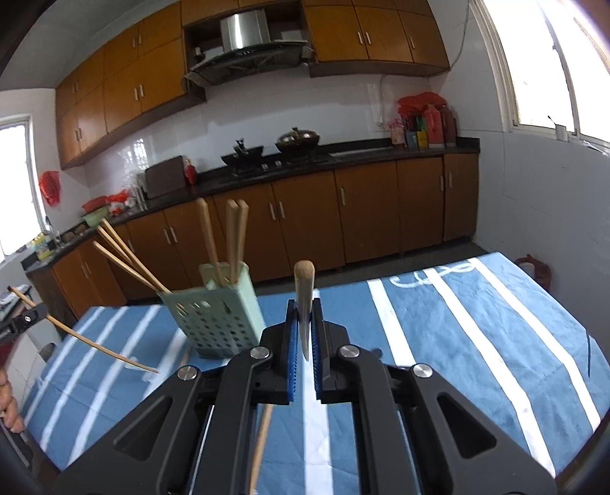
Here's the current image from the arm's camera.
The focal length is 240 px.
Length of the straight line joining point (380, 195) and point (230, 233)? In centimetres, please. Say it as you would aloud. One hundred thirty-nine centimetres.
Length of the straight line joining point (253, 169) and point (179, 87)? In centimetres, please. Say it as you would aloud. Eighty-six centimetres.
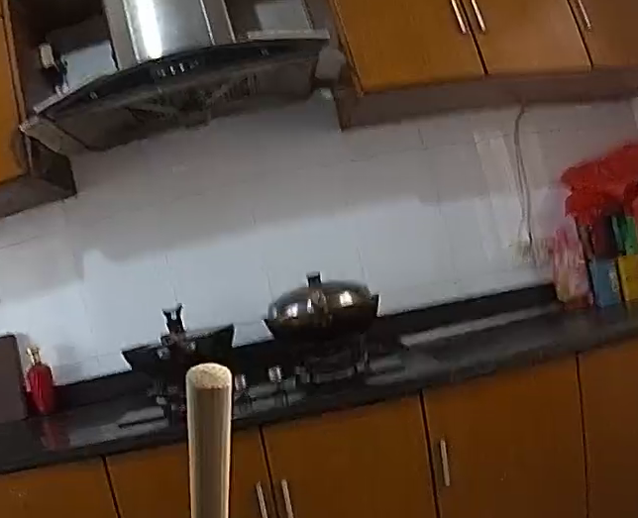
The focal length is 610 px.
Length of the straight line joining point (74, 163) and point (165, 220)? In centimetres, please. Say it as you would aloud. Thirty-eight centimetres.
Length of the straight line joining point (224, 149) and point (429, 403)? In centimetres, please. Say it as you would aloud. One hundred seven centimetres.
